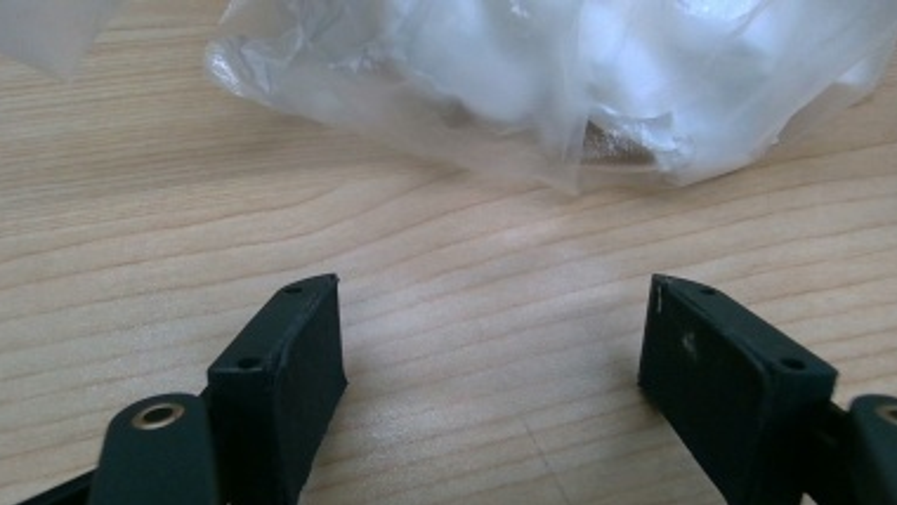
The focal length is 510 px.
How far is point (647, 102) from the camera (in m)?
0.11
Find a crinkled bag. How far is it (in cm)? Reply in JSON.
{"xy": [574, 93], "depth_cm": 10.9}
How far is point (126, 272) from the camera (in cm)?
12.0
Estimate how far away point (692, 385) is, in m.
0.08
